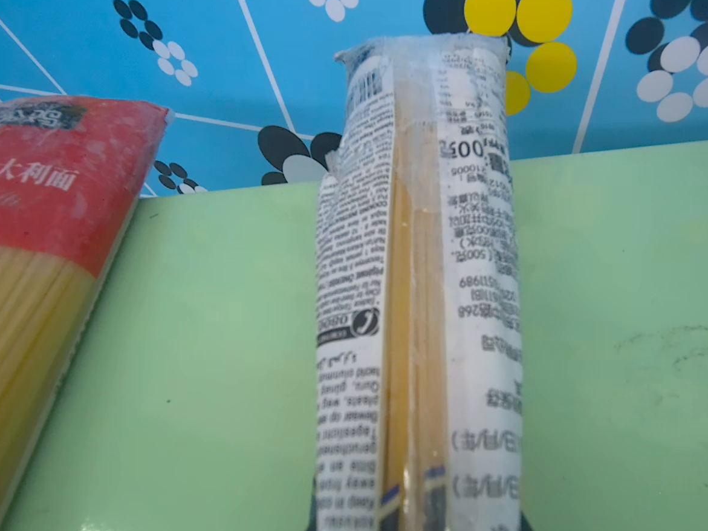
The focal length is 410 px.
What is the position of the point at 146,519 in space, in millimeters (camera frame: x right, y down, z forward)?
(-61, 71, 126)

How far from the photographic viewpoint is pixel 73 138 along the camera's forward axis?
0.652 feet

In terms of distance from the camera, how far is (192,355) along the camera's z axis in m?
0.157

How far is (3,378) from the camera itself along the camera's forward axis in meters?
0.138

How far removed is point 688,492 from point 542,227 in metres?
0.098

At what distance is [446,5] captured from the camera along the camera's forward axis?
270 millimetres

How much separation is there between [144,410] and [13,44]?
0.433 m

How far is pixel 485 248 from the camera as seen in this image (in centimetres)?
9.1

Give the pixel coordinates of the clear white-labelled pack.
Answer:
(418, 310)

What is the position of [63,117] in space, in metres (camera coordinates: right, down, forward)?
(-0.130, -0.062, 0.206)

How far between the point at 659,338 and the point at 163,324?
7.18 inches

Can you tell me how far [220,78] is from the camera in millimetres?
378

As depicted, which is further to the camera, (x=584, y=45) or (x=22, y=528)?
(x=584, y=45)

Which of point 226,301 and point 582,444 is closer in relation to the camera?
point 582,444

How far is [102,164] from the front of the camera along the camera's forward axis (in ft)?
0.642

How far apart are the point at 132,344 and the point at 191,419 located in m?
0.042

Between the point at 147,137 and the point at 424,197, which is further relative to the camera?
the point at 147,137

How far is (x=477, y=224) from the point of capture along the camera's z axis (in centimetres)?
9.5
